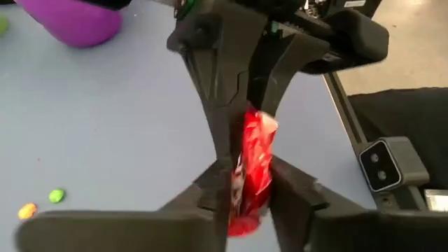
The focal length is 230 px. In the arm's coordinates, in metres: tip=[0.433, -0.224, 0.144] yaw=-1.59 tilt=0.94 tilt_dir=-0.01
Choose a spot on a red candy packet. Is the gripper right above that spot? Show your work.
Red candy packet: pixel (250, 176)
Going straight down, the gripper lands at: (246, 167)
Error right in the picture ≈ 0.000 m
Error up in the picture ≈ -0.011 m
Picture right, in the arm's axes = (cos(yaw), sin(yaw)) = (cos(-1.59), sin(-1.59)) = (-0.019, -1.000)
Picture up, in the arm's axes = (-sin(yaw), cos(yaw)) = (1.000, -0.019)
Move = error right × picture right + error up × picture up = 0.000 × (-0.019, -1.000) + (-0.011) × (1.000, -0.019) = (-0.011, 0.000) m
Goal = tip + move = (0.433, -0.224) + (-0.011, 0.000) = (0.422, -0.224) m
Distance to move = √((-0.011)² + 0.000²) = 0.011 m
Lined up (within 0.02 m)? 0.011 < 0.02, so yes
